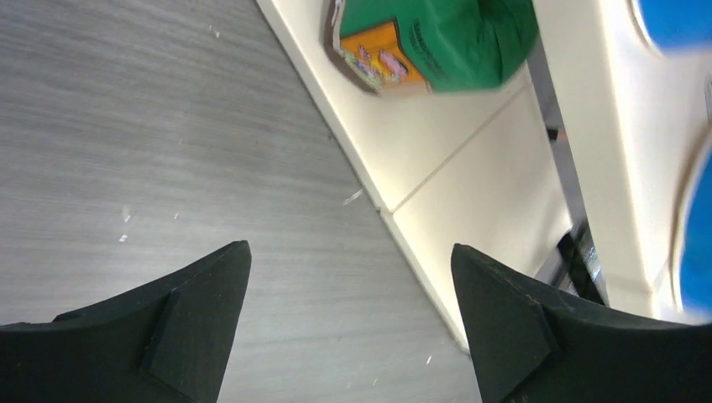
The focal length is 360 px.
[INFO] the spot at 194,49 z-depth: 25.7 cm
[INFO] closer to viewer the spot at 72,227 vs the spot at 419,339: the spot at 72,227
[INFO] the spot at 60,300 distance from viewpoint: 24.0 cm
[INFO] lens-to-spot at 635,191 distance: 14.6 cm
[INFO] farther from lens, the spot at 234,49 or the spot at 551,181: the spot at 551,181
